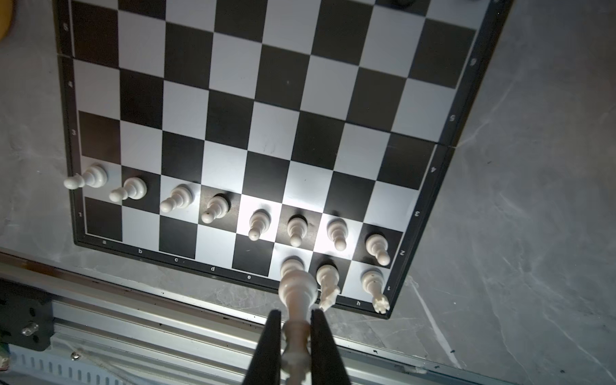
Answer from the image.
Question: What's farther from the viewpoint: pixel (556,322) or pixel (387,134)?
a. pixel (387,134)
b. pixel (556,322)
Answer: b. pixel (556,322)

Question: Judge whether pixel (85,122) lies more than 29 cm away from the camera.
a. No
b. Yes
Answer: a. No

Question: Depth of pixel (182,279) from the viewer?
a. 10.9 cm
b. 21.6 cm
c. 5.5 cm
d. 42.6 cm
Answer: b. 21.6 cm

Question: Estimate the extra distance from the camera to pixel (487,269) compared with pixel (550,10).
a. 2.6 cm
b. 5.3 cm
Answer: b. 5.3 cm

